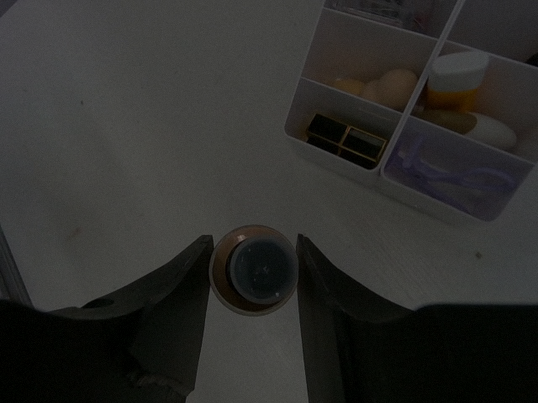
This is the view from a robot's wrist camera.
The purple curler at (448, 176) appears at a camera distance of 26.4 centimeters.
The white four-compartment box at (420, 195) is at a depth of 25.9 centimeters.
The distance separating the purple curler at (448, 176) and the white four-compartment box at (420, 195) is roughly 3.0 centimeters.
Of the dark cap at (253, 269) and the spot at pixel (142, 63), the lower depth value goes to the dark cap at (253, 269).
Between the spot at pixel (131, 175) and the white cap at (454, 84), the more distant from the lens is the spot at pixel (131, 175).
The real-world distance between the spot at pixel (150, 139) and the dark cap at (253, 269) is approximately 37.0 centimeters.
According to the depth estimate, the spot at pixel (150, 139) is 42.6 centimeters from the camera.
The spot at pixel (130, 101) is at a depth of 44.5 centimeters.
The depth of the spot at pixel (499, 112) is 25.5 centimeters.
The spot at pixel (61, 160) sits 46.5 centimeters from the camera.
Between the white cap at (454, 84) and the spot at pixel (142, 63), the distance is 38.9 centimeters.
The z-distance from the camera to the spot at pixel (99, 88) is 46.3 centimeters.
